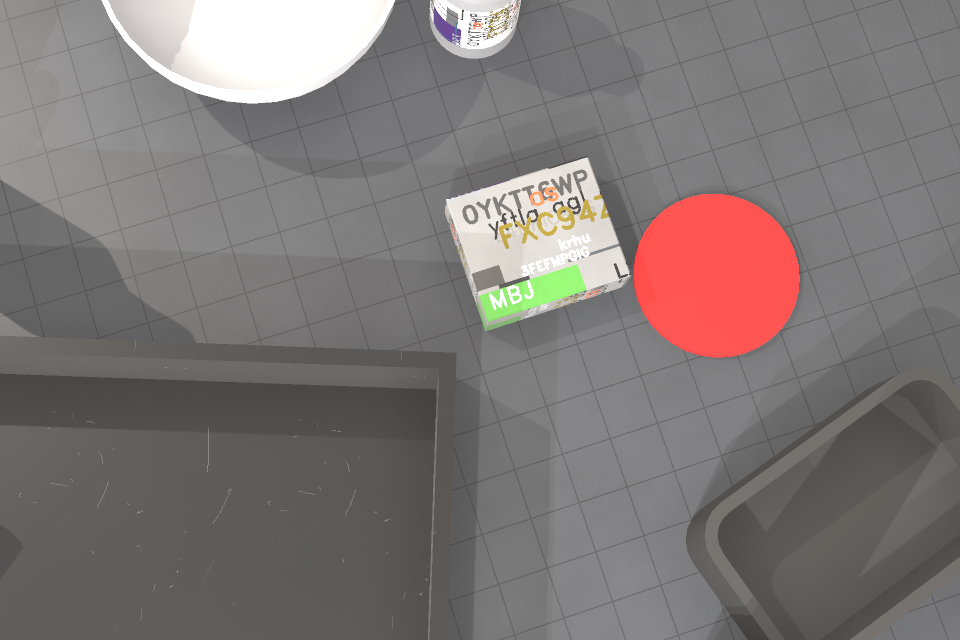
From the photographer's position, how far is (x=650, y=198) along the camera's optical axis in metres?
0.828

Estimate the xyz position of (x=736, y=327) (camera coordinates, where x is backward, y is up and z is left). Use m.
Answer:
(-0.811, -0.004, -0.148)

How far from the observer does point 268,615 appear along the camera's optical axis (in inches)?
30.24

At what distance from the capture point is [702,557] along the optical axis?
757mm

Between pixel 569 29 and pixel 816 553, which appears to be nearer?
pixel 816 553

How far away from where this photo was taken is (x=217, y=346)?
0.723m

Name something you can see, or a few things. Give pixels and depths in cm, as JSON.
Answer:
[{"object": "coaster", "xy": [716, 275], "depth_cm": 81.7}]

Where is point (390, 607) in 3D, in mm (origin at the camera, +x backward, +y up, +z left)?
(-772, -158, 49)

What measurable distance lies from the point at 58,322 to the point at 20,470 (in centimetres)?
8.5

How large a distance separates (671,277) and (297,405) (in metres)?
0.227

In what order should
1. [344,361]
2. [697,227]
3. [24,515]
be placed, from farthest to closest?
[697,227] > [24,515] > [344,361]

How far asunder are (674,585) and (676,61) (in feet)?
1.016

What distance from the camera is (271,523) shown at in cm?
77.8

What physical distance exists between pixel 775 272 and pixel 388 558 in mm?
277

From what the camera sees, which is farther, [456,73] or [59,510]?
[456,73]

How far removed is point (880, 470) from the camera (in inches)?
31.49

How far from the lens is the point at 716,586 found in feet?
2.521

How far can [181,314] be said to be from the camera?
802 millimetres
